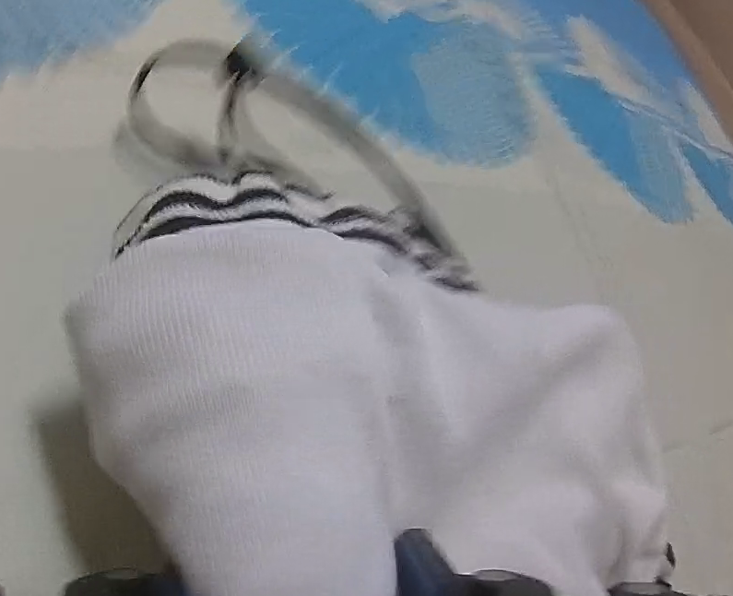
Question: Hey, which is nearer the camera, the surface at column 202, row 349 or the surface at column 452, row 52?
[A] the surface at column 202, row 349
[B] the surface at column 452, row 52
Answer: A

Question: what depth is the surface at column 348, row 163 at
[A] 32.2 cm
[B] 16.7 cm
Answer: A

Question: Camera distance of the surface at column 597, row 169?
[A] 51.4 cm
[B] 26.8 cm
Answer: A

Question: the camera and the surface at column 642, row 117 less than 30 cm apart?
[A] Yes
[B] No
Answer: B

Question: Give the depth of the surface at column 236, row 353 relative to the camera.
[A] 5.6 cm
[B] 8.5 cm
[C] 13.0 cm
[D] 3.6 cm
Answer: C

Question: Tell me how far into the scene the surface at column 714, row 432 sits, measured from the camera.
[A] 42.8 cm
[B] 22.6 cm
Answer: A

